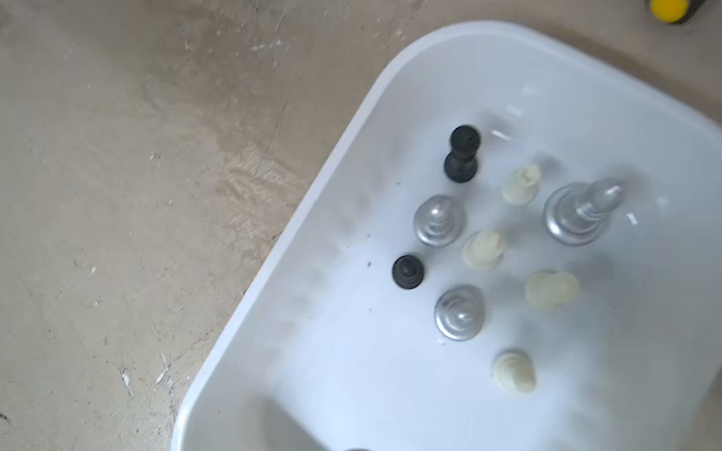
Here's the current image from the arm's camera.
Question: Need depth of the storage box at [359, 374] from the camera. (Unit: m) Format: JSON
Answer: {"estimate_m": 0.226}

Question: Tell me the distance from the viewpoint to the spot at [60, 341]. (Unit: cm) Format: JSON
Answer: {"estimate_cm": 25.6}

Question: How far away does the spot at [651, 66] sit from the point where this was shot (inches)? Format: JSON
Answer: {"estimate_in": 9.5}

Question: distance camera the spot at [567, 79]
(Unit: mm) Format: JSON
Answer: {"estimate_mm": 185}

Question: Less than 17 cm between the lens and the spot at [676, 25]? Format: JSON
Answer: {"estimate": false}

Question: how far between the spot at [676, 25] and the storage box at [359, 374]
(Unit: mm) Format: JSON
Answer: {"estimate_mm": 250}

